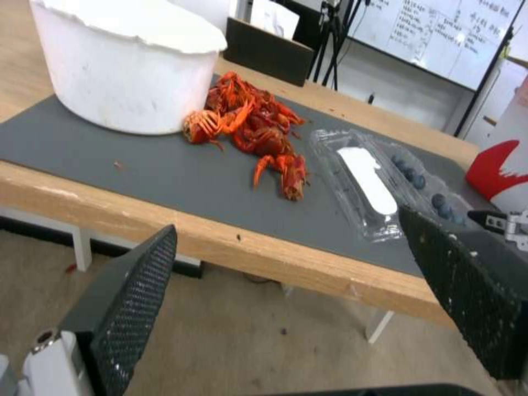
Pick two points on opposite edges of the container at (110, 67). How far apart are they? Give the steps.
Actual size ≈ 18.3 cm
Edge pixels: (48, 67), (214, 67)
Size in pixels = 214 − 48 = 166 px
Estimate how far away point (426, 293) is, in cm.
27.3
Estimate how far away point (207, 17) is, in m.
0.737
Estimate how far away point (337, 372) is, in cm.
110.0
